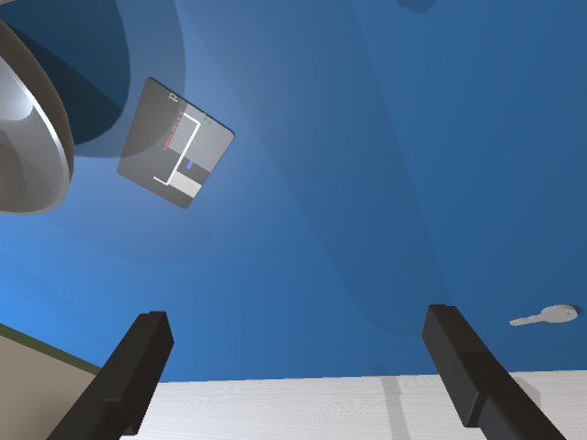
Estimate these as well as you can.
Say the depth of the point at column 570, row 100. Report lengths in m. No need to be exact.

0.14

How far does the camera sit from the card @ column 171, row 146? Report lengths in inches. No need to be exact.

8

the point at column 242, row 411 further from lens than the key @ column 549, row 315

Yes

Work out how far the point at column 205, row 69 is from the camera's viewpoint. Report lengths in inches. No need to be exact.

6

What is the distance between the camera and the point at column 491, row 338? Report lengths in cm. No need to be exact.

31

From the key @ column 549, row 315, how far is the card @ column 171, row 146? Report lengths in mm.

319

